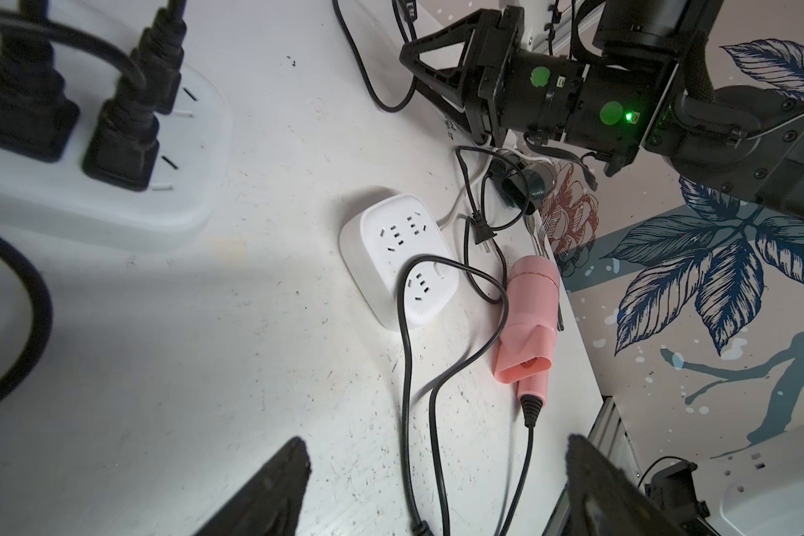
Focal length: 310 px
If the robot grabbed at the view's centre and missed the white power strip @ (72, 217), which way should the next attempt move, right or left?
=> left
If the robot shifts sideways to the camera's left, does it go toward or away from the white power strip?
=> toward
